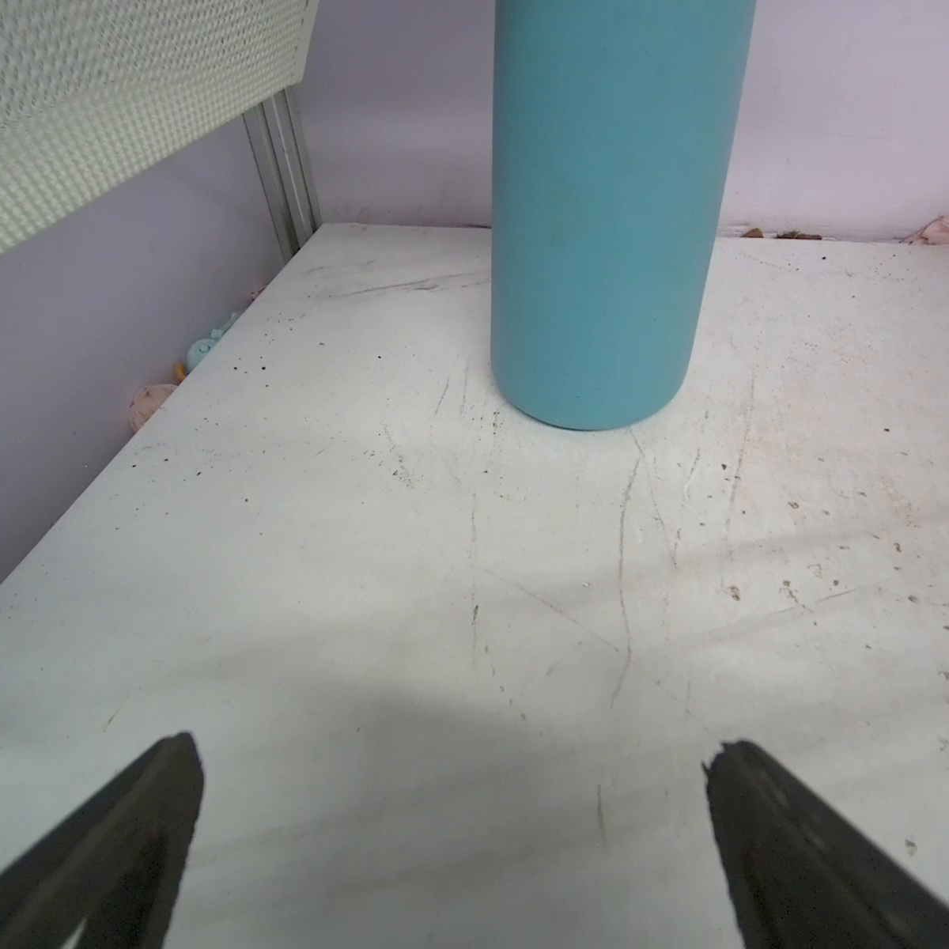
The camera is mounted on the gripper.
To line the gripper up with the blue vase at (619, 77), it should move 49 millimetres right and 115 millimetres up.
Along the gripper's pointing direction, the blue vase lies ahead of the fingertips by 136 millimetres.
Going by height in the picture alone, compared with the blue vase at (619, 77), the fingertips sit lower.
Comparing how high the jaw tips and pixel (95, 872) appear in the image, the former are higher.
